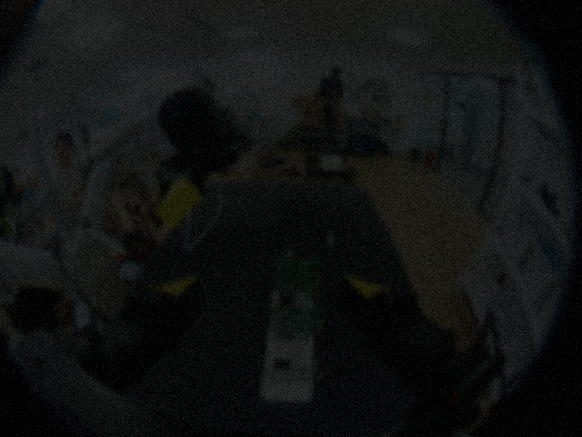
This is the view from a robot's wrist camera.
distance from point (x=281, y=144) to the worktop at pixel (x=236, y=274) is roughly 327 cm
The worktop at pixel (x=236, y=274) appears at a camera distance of 41 cm.
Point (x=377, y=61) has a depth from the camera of 272 cm.
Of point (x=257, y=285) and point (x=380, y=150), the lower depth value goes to point (x=257, y=285).
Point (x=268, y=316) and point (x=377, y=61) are 467 cm apart.
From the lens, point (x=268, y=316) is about 33 cm away.
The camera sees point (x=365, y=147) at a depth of 343 cm.
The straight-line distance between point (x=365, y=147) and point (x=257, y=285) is 381 cm.
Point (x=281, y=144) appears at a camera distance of 337 cm.
